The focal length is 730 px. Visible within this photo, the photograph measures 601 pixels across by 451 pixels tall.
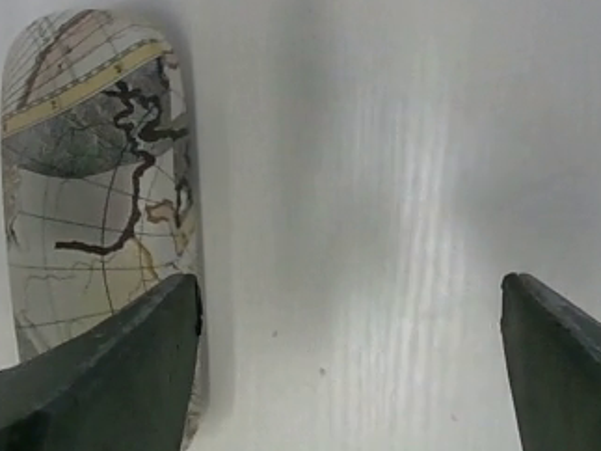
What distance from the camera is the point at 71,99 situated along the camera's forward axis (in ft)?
0.743

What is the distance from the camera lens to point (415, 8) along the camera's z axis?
0.211 metres

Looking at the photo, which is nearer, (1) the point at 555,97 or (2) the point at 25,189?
(1) the point at 555,97

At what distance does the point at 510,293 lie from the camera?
14.1 cm

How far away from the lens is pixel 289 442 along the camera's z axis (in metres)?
0.253

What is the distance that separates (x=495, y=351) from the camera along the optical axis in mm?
216

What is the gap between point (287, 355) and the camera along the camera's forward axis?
0.248 meters

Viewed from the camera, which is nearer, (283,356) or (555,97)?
(555,97)

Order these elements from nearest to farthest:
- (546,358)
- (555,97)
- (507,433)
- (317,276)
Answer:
1. (546,358)
2. (555,97)
3. (507,433)
4. (317,276)

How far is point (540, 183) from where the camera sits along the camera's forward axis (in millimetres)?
202

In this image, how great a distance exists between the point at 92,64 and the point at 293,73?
2.41 inches

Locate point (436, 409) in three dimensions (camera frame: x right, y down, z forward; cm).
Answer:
(4.3, 5.8, 22.7)

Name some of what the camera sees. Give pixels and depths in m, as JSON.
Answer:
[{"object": "case", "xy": [99, 176], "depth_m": 0.227}]

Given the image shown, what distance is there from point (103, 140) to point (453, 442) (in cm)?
14.3

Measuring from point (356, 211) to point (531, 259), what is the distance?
56 mm

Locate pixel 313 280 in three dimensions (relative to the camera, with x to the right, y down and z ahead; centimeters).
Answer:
(0.5, 1.8, 24.0)

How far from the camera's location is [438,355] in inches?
8.83

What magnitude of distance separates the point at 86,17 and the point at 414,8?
0.101 m
